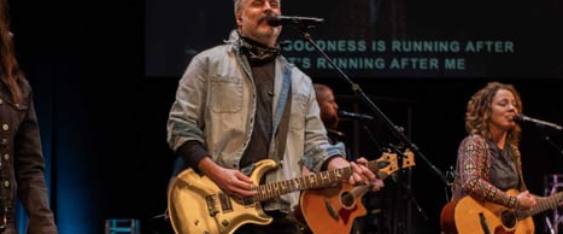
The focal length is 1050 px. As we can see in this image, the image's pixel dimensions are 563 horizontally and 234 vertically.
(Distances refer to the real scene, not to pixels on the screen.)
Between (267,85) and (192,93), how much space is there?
321 millimetres

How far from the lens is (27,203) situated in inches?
141

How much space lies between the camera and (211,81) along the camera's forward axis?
172 inches

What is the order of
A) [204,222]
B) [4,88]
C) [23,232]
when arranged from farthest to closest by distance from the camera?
[23,232]
[204,222]
[4,88]

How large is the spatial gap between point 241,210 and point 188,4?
553 cm

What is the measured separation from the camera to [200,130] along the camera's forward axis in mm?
4354

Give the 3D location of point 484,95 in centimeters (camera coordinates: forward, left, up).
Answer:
(654, -124, 13)

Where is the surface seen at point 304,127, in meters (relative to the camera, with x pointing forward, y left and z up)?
(4.52, -0.10, -0.04)

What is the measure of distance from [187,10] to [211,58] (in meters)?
5.20

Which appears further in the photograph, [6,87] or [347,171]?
[347,171]

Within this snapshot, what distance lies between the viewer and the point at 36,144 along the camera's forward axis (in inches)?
145

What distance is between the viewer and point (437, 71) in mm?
9630

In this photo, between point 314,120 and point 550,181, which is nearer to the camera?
point 314,120

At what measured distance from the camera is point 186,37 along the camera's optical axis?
952 cm

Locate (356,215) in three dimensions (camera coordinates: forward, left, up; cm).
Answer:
(621, -44, -58)

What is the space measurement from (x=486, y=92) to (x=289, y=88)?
7.90 ft

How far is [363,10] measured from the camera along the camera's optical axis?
959 centimetres

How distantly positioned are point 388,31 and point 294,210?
524 centimetres

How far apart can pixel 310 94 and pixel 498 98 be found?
7.33 feet

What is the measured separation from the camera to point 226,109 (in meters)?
4.34

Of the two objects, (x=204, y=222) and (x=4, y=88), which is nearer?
(x=4, y=88)

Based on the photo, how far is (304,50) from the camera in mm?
9619

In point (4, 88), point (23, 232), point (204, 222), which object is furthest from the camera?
point (23, 232)
